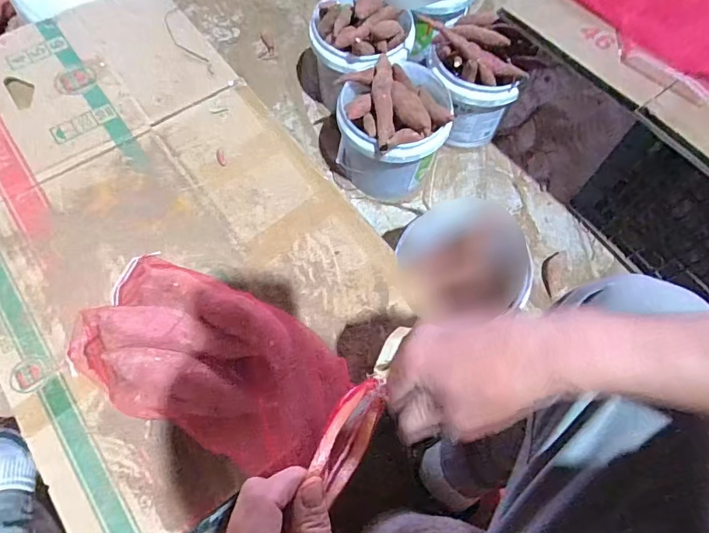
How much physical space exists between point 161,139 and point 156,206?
0.351ft

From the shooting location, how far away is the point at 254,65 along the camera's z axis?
43.50 inches

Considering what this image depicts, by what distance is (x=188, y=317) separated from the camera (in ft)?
1.475

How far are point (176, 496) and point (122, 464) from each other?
65 mm

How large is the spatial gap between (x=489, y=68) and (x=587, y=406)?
25.96 inches

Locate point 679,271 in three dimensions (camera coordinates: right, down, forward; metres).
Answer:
(0.614, 0.009, 0.858)

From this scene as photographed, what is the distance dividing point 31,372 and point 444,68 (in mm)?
805

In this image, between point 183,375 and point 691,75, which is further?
point 691,75

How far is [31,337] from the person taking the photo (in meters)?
0.506

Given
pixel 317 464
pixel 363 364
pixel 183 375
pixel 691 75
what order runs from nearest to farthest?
1. pixel 317 464
2. pixel 183 375
3. pixel 363 364
4. pixel 691 75

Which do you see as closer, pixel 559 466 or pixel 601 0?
pixel 559 466

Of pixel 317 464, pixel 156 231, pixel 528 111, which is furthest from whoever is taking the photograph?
pixel 528 111

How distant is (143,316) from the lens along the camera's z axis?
1.445ft

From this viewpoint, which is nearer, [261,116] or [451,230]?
[261,116]

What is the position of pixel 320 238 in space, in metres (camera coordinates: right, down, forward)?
(-0.043, -0.036, 0.568)

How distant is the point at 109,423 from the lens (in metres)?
0.472

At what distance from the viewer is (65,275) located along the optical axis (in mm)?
538

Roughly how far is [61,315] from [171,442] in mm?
203

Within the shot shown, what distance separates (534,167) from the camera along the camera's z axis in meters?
1.016

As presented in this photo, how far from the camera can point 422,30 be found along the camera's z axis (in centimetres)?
101.9

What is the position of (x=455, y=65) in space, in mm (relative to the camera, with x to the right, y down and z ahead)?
(187, -371, 835)

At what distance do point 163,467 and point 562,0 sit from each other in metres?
0.925

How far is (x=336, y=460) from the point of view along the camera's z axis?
1.329 feet
